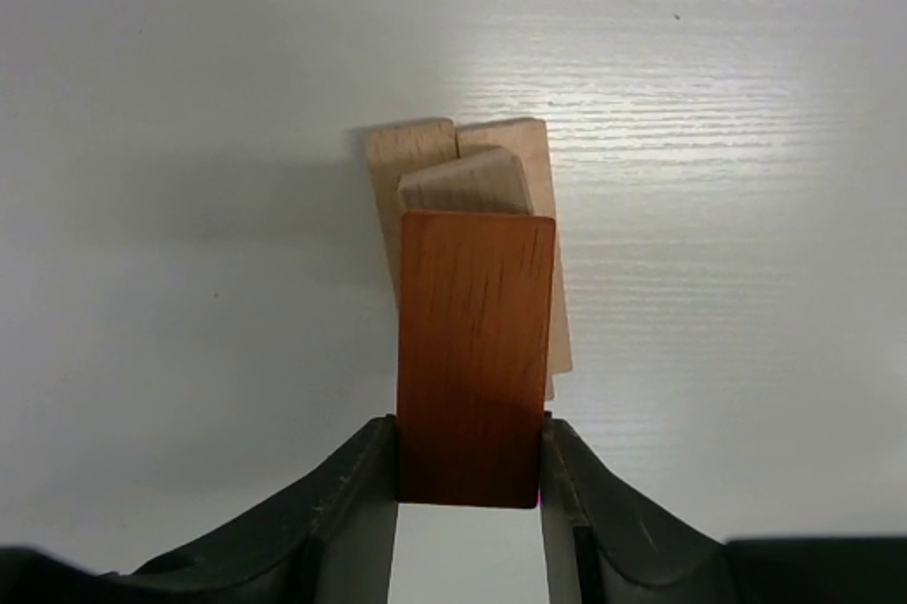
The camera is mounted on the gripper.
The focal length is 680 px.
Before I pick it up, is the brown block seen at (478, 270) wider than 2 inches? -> No.
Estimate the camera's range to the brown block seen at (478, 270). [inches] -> 5.1 inches.
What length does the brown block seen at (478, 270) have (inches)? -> 2.3 inches.
